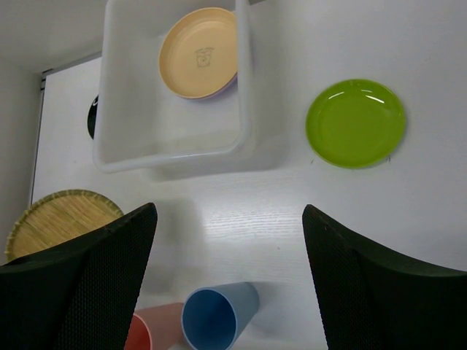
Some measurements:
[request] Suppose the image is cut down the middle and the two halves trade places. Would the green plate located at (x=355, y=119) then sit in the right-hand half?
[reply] no
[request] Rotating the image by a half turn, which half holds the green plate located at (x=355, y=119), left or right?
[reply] left
